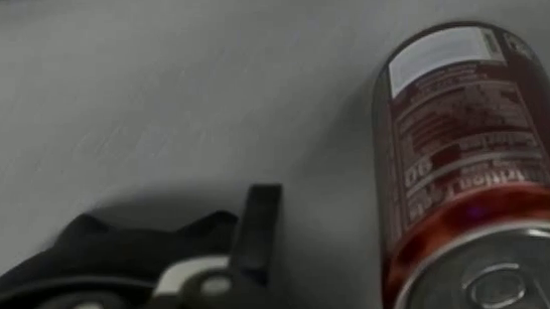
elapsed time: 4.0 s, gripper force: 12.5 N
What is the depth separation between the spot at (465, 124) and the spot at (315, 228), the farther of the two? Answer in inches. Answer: 4.0
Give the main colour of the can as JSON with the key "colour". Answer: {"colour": "red"}
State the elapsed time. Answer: 4.0 s
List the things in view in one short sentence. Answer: A red drinks can and part of a black gripper are in view on a plain grey surface.
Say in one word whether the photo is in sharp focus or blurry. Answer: Blurry
